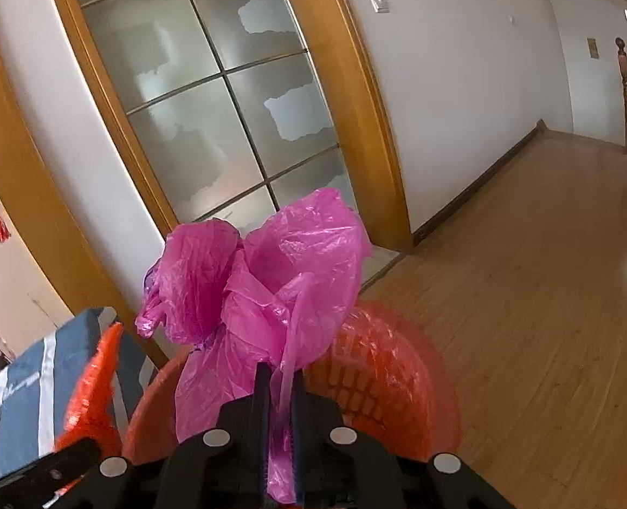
Tell me the depth offset from pixel (34, 324) to pixel (336, 178).
[A] 95.0 centimeters
[B] 364.8 centimeters
[C] 186.2 centimeters
-> A
What's the depth to pixel (360, 339)?
[A] 50.9 centimeters
[B] 31.7 centimeters
[C] 19.7 centimeters
-> B
Where along the depth axis is pixel (541, 156), counting from the camera?
[A] 230.1 centimeters
[B] 329.0 centimeters
[C] 470.5 centimeters
[D] 160.9 centimeters
-> A
How much distance separates the camera from pixel (75, 342)?
[A] 55.8 centimeters
[B] 39.4 centimeters
-> B
How far does pixel (194, 80) lie from the point of view of this shot?
[A] 30.1 centimeters
[B] 57.9 centimeters
[C] 111.7 centimeters
[D] 215.2 centimeters
-> C
Pixel (440, 307): less than 190 centimeters from camera?
[A] Yes
[B] No
-> A
How far do you reckon pixel (336, 178) is from pixel (194, 80)?
[A] 42.4 centimeters
[B] 83.9 centimeters
-> B
